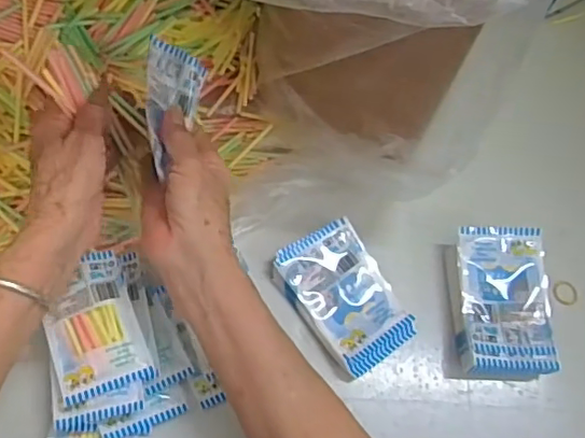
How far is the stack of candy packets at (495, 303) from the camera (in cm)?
49.2
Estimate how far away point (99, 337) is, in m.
0.440
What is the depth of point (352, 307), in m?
0.487
